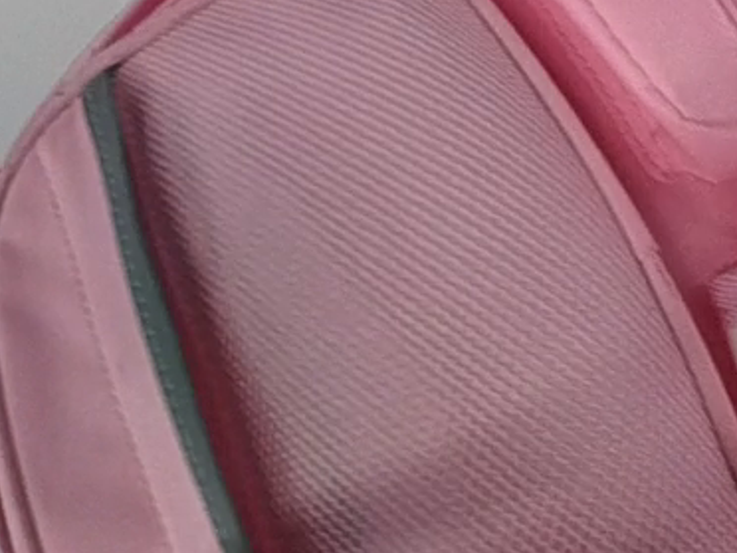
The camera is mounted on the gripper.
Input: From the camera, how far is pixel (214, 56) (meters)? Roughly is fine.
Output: 0.15 m
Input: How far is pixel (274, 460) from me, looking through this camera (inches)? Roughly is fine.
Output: 5 in
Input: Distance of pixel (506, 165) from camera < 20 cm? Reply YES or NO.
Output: YES
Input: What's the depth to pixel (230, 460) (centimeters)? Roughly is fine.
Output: 13 cm
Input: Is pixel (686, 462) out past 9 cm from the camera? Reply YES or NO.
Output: YES
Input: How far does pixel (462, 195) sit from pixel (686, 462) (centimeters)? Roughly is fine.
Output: 7 cm
